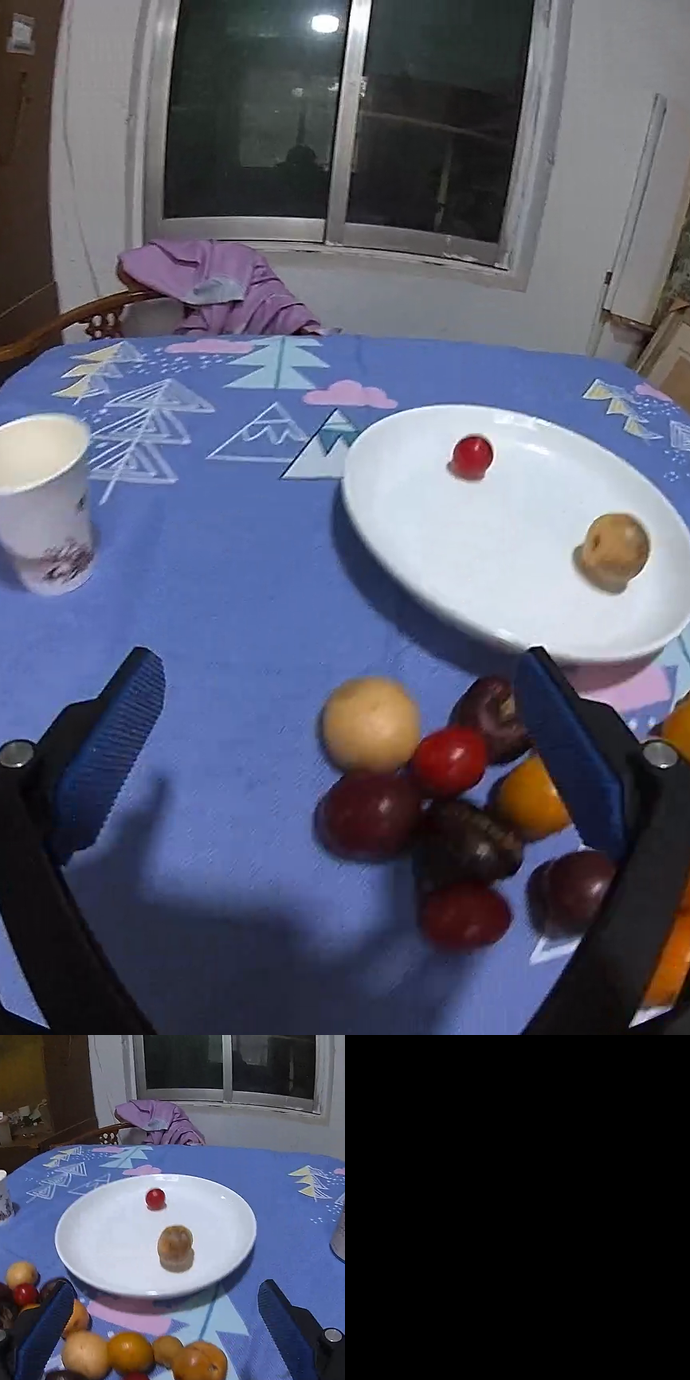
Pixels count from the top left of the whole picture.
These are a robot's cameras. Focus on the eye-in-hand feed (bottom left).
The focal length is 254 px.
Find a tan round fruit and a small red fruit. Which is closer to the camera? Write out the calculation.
Tan round fruit: pixel (175, 1244), depth ≈ 25.6 cm
Small red fruit: pixel (156, 1197), depth ≈ 37.6 cm
Comparison: 25.6 < 37.6
Closer: tan round fruit
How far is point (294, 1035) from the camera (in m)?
1.01
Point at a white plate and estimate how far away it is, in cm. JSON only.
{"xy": [100, 1246], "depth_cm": 32.2}
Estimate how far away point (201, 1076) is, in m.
1.33
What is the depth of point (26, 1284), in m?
0.24
